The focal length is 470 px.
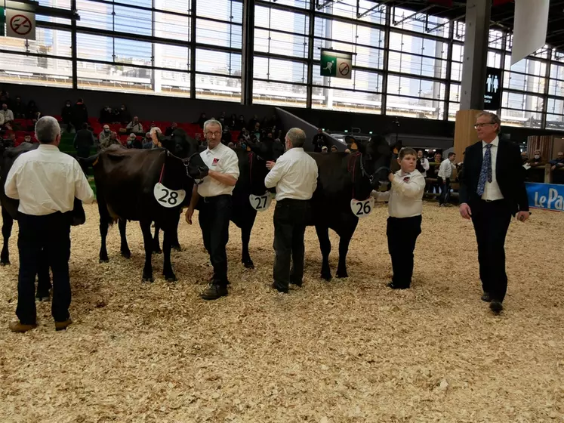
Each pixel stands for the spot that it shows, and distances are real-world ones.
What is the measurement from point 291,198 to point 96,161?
8.94ft

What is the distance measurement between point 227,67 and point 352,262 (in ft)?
57.6

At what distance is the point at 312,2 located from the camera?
2338 centimetres

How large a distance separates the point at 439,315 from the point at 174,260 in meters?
3.27

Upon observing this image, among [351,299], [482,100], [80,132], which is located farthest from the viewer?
[482,100]

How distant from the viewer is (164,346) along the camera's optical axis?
3488mm

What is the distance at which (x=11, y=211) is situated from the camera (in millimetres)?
4727

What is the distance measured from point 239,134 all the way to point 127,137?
4787mm

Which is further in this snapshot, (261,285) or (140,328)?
(261,285)

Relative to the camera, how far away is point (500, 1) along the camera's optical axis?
18.8 m

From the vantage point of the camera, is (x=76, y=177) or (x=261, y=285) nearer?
(x=76, y=177)

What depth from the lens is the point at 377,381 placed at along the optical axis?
3053mm

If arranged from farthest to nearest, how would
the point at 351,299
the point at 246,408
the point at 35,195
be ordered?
1. the point at 351,299
2. the point at 35,195
3. the point at 246,408

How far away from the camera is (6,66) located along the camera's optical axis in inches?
693

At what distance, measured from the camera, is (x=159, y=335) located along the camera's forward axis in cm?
368

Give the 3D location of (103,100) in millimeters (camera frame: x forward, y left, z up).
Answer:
(19203, 7337, 4586)

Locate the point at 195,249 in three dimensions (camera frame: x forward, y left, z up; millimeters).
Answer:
(6555, 1220, -536)

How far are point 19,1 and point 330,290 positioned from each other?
1624cm

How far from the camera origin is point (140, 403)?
2.71 metres

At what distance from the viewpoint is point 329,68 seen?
20797mm

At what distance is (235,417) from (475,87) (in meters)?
18.5

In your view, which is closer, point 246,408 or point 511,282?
point 246,408

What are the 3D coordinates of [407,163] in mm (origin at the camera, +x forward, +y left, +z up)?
(4695, -1262, 483)
